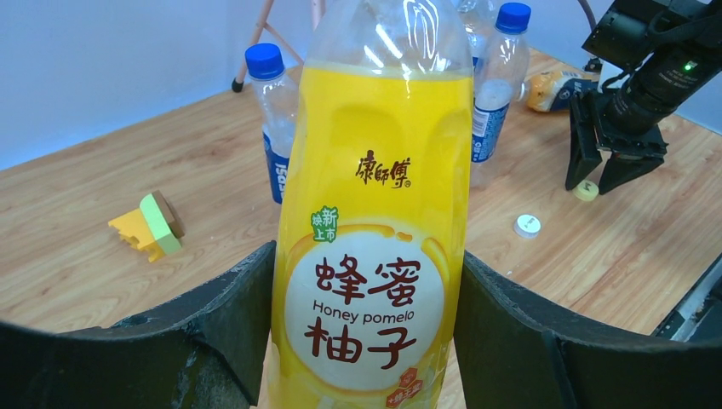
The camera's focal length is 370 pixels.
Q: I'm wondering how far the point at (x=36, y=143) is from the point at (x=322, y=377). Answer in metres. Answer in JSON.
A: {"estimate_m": 0.697}
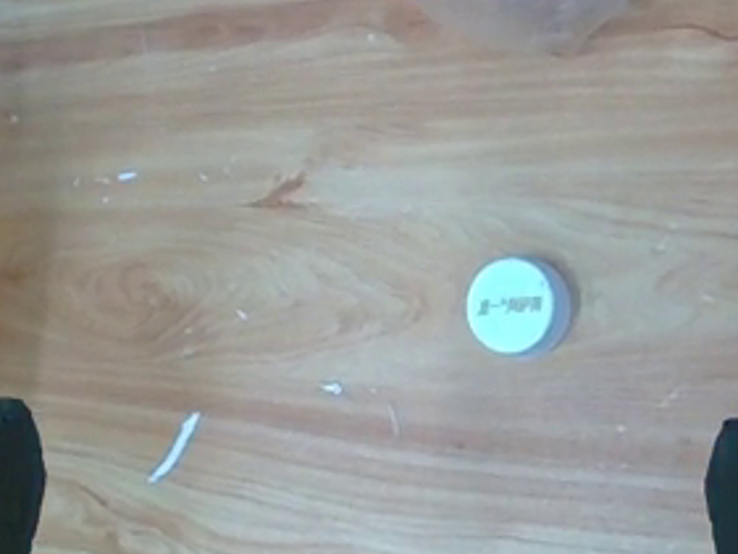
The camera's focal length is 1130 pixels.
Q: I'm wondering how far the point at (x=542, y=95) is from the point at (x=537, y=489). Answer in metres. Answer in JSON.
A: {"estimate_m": 0.121}
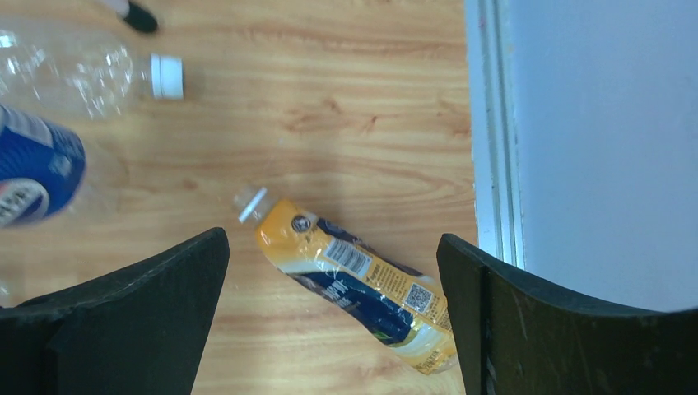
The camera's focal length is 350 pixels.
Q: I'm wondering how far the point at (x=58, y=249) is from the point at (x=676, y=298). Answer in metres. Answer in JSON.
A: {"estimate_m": 0.463}
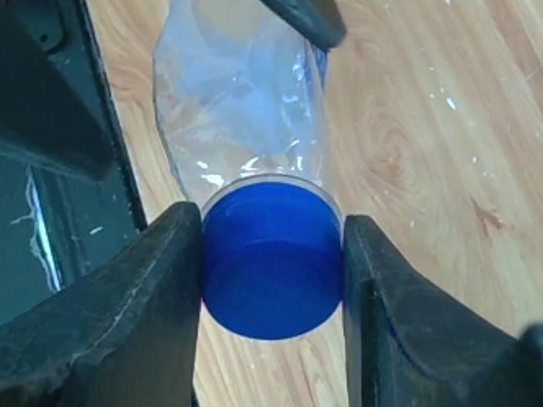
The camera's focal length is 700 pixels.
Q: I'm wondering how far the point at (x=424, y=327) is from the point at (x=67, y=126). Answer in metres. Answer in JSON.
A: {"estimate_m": 0.139}
